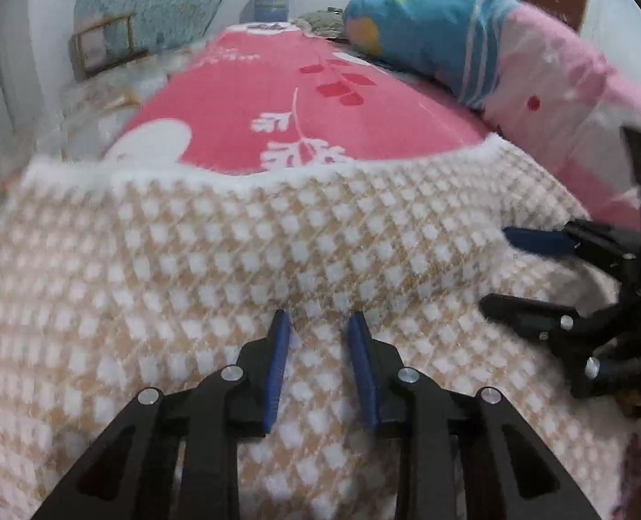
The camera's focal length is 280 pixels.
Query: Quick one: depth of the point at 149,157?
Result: 17.0 cm
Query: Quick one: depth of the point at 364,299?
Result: 12.6 cm
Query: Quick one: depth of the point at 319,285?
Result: 12.5 cm
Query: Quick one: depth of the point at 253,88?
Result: 26.6 cm
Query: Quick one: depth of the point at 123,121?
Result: 25.6 cm
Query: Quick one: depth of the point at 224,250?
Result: 11.9 cm
